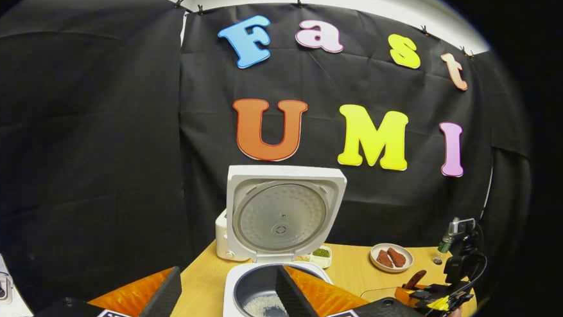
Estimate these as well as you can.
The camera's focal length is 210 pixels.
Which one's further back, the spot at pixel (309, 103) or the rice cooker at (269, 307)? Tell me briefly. Looks like the spot at pixel (309, 103).
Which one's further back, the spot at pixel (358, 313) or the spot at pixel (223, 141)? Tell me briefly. Looks like the spot at pixel (223, 141).
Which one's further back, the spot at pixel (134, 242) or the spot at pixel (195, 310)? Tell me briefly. Looks like the spot at pixel (134, 242).
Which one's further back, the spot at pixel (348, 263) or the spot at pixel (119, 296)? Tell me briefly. Looks like the spot at pixel (348, 263).
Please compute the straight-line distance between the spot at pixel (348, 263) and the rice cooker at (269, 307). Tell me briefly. approx 37.1 centimetres
